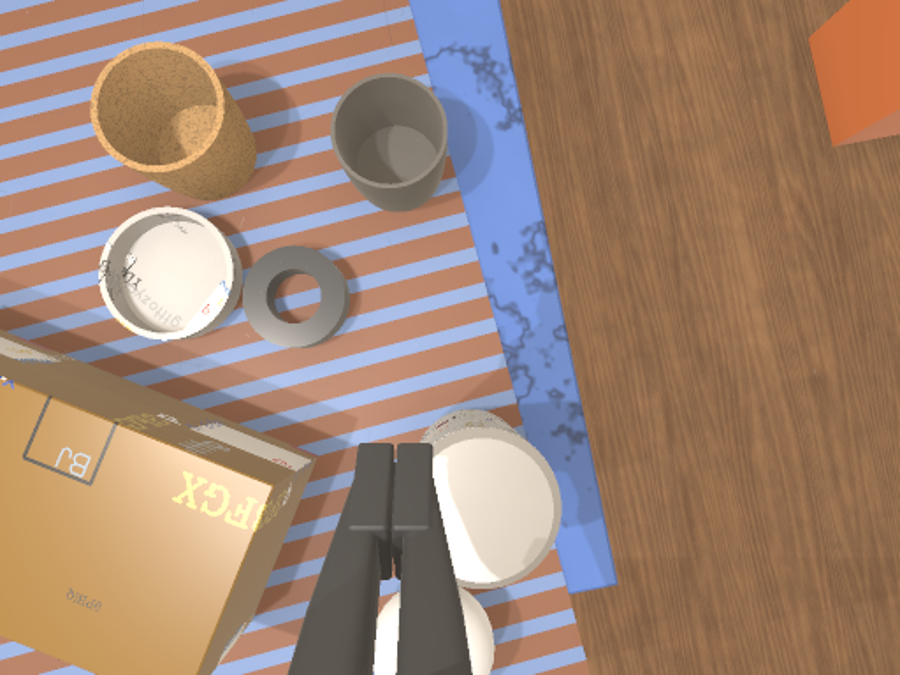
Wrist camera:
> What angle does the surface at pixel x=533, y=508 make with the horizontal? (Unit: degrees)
0°.
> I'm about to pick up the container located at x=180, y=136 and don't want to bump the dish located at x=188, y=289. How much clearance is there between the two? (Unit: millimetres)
9mm.
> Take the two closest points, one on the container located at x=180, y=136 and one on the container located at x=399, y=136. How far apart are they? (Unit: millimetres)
53mm.
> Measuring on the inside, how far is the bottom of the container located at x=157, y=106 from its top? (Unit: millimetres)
60mm.
